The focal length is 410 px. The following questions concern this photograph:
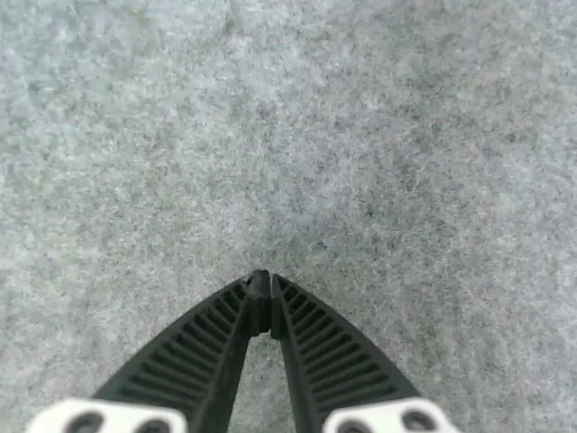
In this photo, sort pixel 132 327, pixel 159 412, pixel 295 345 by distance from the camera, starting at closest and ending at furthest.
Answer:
pixel 159 412, pixel 295 345, pixel 132 327

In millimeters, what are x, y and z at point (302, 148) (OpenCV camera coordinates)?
(7, -25, 159)

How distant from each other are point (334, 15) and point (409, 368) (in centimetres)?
13.9

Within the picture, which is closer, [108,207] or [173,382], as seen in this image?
[173,382]

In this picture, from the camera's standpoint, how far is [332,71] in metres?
0.161

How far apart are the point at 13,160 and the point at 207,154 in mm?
74

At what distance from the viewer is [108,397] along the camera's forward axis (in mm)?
77

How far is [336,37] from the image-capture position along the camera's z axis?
16.1 cm

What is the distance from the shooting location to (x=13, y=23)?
161mm

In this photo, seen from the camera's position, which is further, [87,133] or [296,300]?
[87,133]

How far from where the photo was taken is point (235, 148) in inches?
6.30

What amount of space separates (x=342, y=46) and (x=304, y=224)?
0.071m

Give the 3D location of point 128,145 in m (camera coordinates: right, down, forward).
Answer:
(-0.061, -0.026, 0.160)

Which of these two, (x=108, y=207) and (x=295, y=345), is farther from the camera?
(x=108, y=207)

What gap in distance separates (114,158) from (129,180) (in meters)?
0.011

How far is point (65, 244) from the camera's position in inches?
6.14

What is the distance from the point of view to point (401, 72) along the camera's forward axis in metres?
0.161

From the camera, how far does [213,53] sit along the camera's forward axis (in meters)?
0.162

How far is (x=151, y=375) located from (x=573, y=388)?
0.505 ft

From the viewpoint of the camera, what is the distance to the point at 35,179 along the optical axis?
0.523ft

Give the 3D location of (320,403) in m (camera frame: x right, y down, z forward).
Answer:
(0.007, 0.037, 0.080)

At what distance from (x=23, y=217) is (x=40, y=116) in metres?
0.040

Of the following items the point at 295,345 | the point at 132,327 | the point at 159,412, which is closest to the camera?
the point at 159,412
